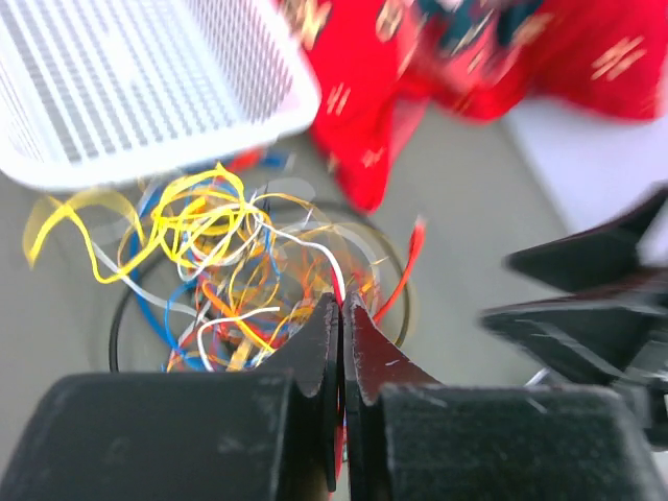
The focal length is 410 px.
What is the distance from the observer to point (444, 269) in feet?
1.752

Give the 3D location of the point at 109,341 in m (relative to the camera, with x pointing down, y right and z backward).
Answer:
(0.078, -0.199, -0.349)

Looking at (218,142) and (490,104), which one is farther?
(490,104)

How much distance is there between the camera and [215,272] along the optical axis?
0.399 metres

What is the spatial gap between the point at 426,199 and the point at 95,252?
39.7 centimetres

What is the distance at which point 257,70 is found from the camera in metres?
0.430

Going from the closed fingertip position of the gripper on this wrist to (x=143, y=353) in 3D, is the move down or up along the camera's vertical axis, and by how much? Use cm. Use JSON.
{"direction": "down", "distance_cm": 7.1}

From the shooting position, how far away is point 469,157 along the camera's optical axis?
2.056ft

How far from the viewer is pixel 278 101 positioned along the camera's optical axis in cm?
42.1

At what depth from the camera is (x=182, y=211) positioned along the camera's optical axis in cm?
39.7

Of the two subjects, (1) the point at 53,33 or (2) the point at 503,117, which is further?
(2) the point at 503,117

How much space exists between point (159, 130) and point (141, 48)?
0.104 metres

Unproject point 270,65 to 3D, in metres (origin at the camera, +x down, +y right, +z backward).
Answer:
(-0.190, -0.070, -0.415)

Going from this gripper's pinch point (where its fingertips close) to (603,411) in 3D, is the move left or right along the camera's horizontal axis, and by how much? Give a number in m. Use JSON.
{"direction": "right", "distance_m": 0.020}

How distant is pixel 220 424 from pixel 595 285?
1.108ft

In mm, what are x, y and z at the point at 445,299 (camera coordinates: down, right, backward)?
(61, 135, -519)

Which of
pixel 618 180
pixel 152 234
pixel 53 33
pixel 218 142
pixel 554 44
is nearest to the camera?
pixel 218 142

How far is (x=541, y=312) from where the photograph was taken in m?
0.229

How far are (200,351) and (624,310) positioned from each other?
323 millimetres

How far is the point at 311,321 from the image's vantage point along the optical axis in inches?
4.45

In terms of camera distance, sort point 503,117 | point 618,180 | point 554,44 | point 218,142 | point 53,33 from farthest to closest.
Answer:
1. point 503,117
2. point 618,180
3. point 554,44
4. point 53,33
5. point 218,142

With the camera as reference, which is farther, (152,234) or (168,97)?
(168,97)

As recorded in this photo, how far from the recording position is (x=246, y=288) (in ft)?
1.341

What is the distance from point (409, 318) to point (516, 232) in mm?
253

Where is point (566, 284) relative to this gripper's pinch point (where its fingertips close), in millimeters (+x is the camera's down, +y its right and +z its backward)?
(7, 174, -164)

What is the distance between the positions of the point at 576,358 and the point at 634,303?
0.151 ft

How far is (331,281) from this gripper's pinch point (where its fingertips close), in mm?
306
